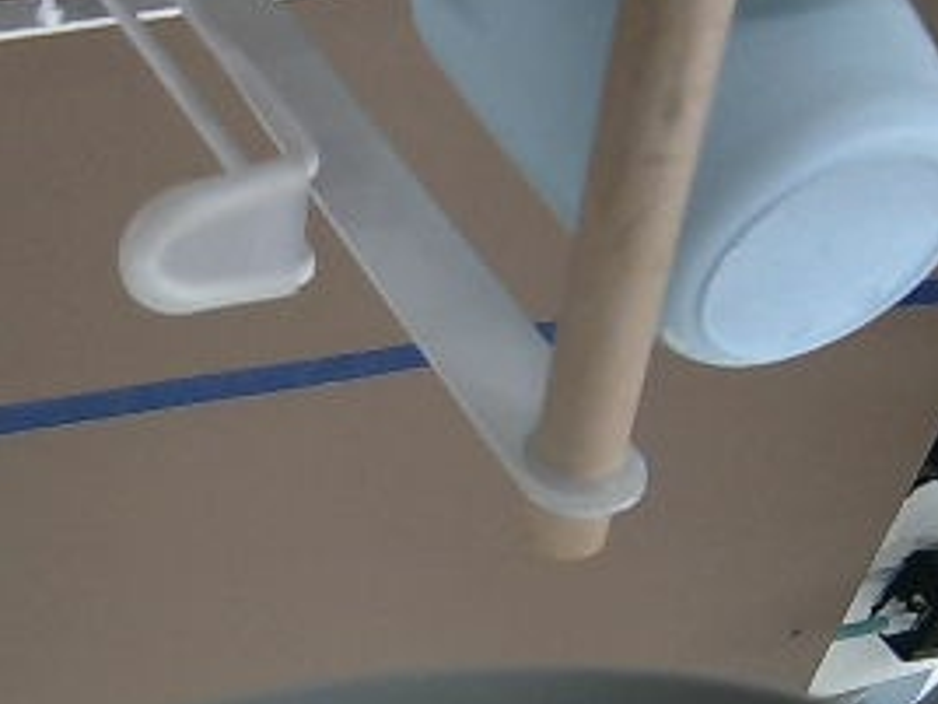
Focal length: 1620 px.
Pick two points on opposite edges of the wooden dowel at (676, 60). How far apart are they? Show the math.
Real span ≈ 1.3 cm
Edge pixels: (614, 47), (720, 70)
Span in the image = √((720 − 614)² + (70 − 47)²) = 108 px
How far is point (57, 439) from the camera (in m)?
0.431
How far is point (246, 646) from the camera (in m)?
0.525
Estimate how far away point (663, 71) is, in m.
0.190
